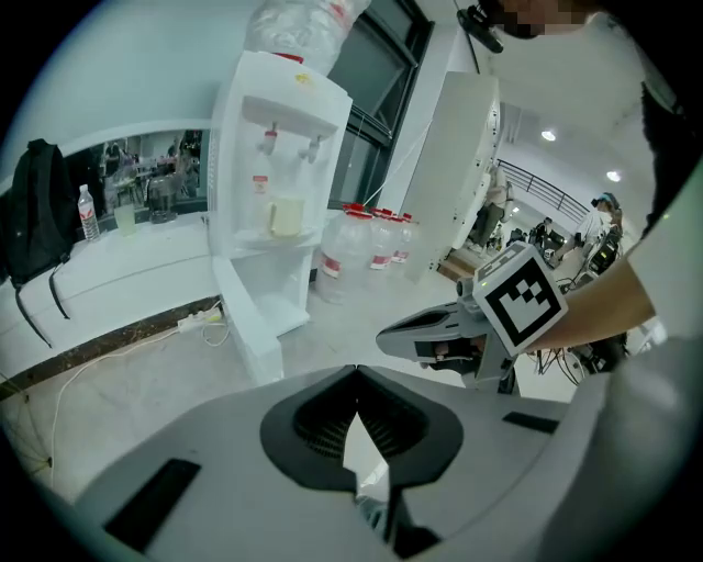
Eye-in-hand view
[request] Going by depth from the camera, is pixel (x=255, y=269) the nearer one relative to pixel (x=303, y=306)?
[reply] yes
[request] Going by depth from the camera, is pixel (x=272, y=173) the nearer one relative to pixel (x=452, y=246)?
[reply] yes
[request] Going by depth from the camera, is pixel (x=495, y=307) the nearer one relative to pixel (x=366, y=157)?
[reply] yes
